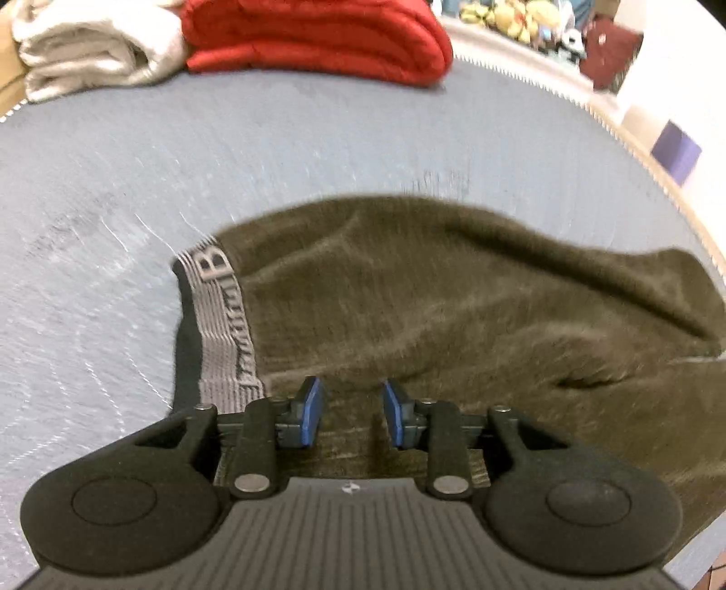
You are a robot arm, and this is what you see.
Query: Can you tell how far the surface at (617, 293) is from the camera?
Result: 31.0cm.
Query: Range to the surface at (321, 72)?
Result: 62.1cm.
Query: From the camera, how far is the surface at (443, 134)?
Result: 50.0cm.
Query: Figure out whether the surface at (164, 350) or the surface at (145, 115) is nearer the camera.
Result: The surface at (164, 350).
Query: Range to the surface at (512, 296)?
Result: 27.5cm.
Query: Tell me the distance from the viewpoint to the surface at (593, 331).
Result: 27.0cm.
